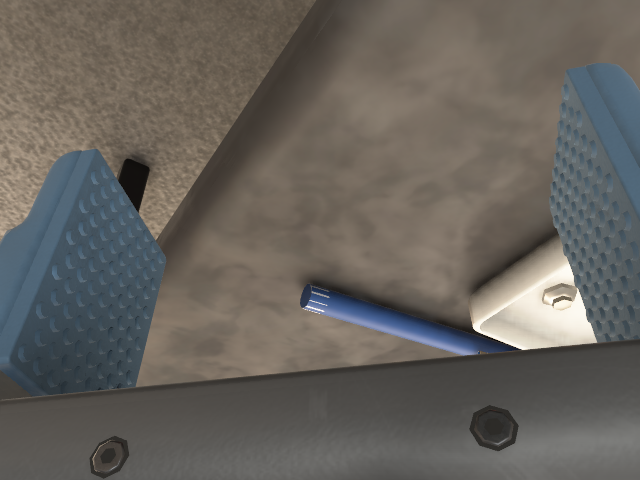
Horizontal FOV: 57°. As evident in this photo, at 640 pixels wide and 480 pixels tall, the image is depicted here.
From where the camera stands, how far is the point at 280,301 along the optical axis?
1.233ft

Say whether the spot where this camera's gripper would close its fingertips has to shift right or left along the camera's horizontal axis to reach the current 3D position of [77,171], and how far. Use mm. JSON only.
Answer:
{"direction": "left", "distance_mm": 53}

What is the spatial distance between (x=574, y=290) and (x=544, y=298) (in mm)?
18

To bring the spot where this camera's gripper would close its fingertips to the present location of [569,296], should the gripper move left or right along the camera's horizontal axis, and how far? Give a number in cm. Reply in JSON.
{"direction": "right", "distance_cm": 15.0}

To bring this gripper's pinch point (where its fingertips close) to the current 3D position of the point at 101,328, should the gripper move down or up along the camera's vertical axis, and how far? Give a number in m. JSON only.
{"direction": "down", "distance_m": 0.031}

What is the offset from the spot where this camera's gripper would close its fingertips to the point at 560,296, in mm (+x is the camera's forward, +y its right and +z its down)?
(226, 144, 48)

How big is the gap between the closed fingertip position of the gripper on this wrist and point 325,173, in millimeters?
162

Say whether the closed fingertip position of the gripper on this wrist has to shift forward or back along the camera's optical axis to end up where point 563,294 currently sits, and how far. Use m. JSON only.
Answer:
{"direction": "forward", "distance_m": 0.225}

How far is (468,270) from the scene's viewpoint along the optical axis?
1.156 ft

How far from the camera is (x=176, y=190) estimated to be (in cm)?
138.4

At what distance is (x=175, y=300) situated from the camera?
37.4 centimetres

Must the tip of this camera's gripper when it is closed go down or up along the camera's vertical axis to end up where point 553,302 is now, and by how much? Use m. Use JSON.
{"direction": "down", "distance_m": 0.052}

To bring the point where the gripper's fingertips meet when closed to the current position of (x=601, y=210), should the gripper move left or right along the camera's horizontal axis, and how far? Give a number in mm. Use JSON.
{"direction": "right", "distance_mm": 45}

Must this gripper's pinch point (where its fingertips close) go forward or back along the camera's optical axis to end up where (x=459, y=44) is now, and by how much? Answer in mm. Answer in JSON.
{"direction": "forward", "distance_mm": 108}

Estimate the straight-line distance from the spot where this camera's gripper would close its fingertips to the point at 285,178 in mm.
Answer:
166

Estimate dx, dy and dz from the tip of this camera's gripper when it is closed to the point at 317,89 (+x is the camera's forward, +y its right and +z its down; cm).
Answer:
(12.5, -0.4, -5.2)

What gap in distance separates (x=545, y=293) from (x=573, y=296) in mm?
17

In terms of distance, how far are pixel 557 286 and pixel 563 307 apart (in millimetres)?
14

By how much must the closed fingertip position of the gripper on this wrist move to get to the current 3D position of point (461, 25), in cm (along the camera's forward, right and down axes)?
(10.1, 5.3, -7.2)

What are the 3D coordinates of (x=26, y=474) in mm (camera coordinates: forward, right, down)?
(68, -34, 27)
